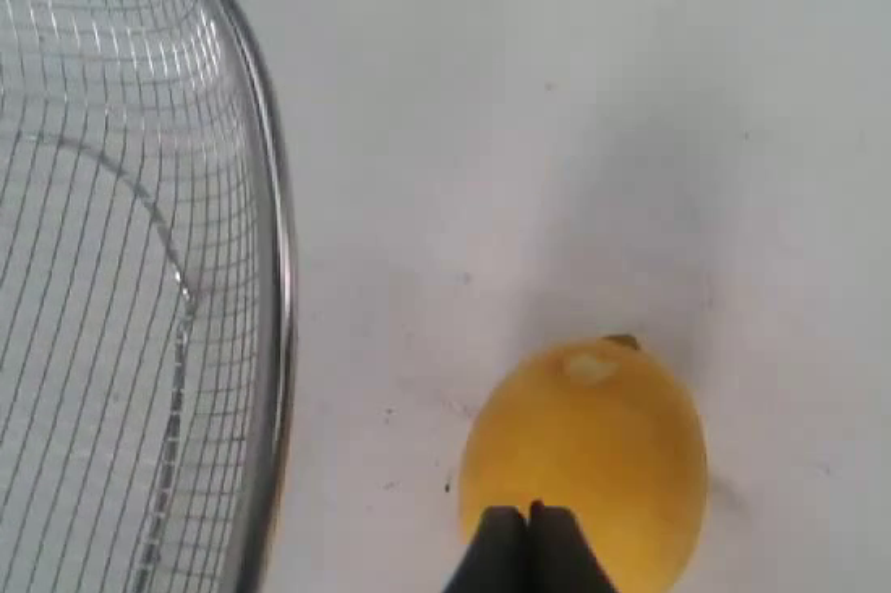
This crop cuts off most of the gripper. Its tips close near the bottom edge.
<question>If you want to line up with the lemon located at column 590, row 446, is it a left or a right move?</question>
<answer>That's right.</answer>
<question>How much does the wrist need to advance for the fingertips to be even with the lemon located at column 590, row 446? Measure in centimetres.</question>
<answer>It's 4.2 centimetres.</answer>
